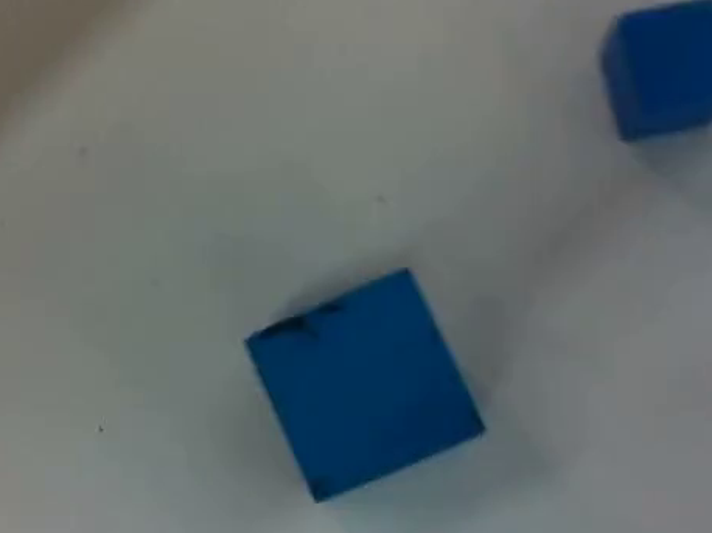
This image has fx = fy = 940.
Prompt: Which direction, right or left, would the small blue block at (370, 397) need to go to end up on the other side of the small blue cube at (667, 62) as seen by the camera?
Response: Right.

Prompt: With pixel columns counted from the left edge, is the centre column minus the small blue cube at (667, 62)'s column negative or positive?
Response: Negative.

